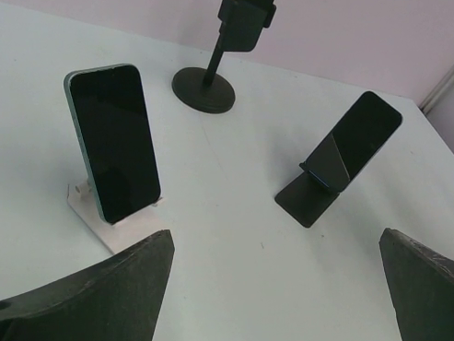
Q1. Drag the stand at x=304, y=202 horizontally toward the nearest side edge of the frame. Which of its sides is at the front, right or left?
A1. right

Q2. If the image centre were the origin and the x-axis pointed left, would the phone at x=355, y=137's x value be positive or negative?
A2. negative

